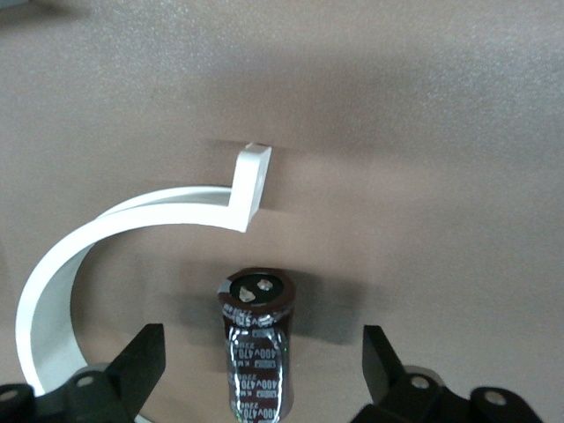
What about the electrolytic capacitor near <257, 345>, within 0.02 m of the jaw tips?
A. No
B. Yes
A.
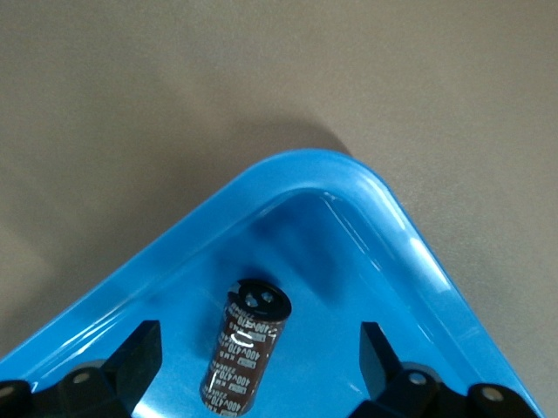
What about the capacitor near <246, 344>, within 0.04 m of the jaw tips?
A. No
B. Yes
B.
